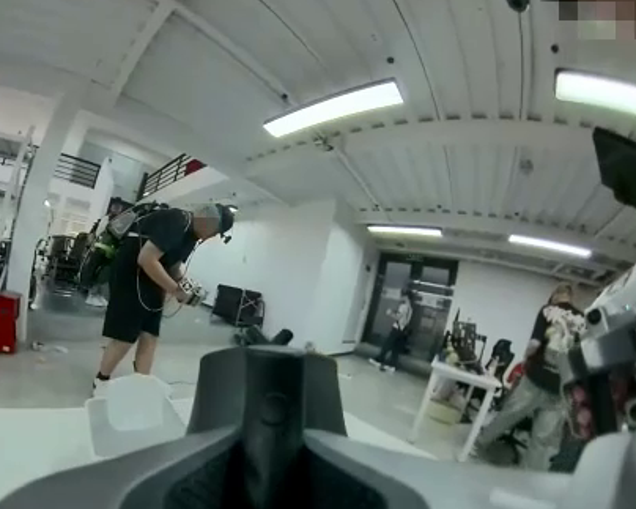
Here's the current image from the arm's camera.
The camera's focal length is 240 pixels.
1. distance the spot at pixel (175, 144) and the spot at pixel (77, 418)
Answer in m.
3.215 meters.
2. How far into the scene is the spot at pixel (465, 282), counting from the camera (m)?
4.731 meters.
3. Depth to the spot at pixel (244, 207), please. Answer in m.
4.924 meters.
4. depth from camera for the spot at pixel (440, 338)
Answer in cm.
473.1 centimeters.
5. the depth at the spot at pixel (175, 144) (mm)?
2574 millimeters.
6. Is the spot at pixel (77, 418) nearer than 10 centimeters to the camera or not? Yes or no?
No.
